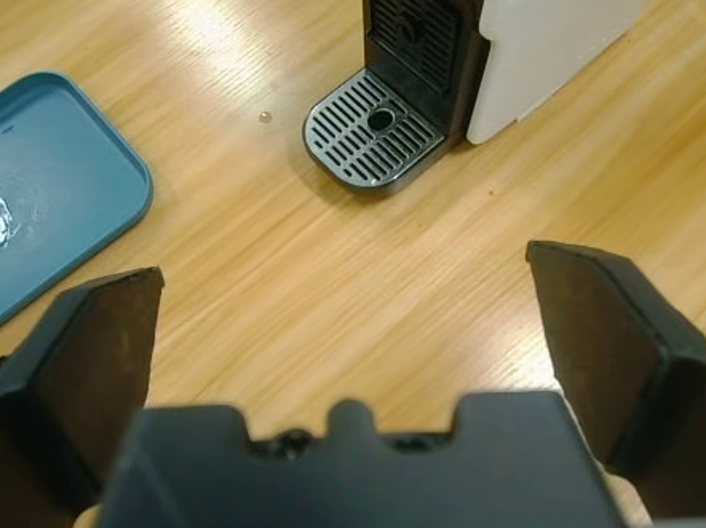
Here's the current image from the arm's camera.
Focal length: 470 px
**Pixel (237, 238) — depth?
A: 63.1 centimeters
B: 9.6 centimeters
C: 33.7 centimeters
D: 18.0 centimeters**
C

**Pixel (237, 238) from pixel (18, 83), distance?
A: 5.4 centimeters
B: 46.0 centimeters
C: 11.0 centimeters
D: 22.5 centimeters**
D

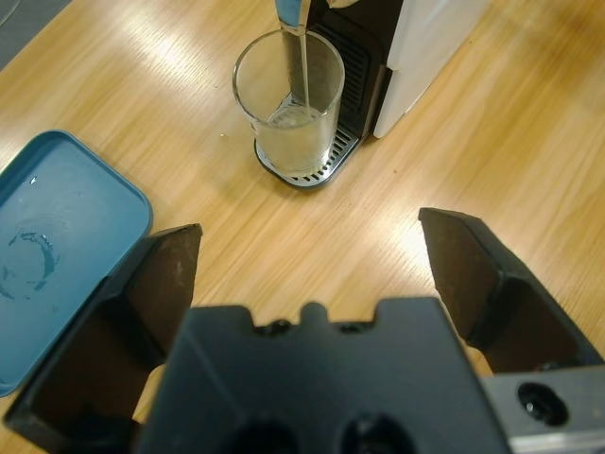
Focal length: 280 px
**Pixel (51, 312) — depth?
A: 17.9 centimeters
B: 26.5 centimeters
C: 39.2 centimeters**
B

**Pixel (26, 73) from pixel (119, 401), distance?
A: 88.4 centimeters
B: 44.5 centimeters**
B

